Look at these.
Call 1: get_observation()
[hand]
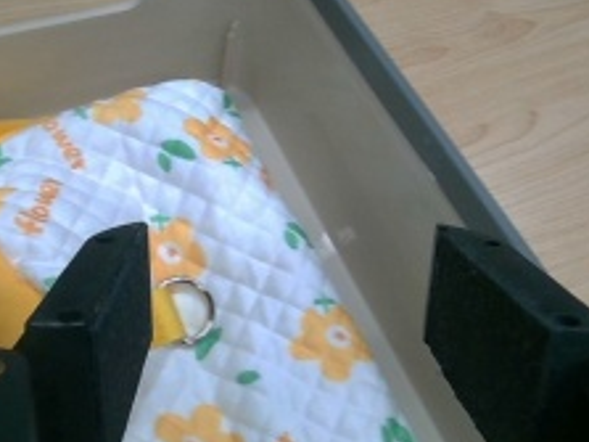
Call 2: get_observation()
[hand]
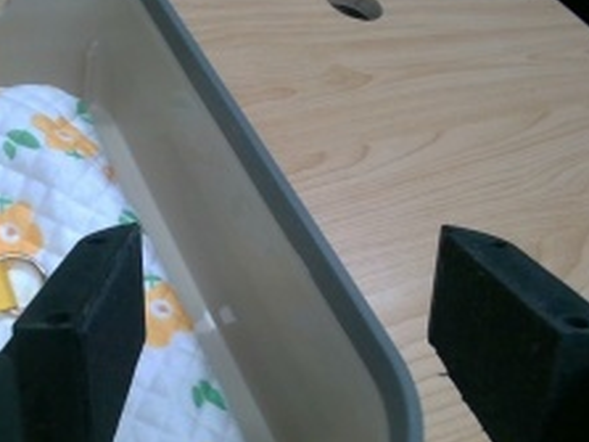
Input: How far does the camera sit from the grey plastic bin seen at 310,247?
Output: It's roughly 0.185 m from the lens.
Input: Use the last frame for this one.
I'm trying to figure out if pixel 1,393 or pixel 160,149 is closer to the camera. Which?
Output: Pixel 1,393 sits closer.
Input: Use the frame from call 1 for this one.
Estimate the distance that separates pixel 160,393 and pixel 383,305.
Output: ~0.097 m
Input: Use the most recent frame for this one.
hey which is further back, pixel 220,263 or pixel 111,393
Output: The farther one is pixel 220,263.
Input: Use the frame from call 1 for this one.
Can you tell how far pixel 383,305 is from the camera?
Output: About 0.235 m from the camera.
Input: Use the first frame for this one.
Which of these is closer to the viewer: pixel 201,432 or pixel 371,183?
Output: Going with pixel 201,432.
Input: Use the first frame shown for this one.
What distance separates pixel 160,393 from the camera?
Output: The camera is 0.185 m from pixel 160,393.
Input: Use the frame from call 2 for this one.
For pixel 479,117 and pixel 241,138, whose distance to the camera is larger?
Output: It would be pixel 479,117.
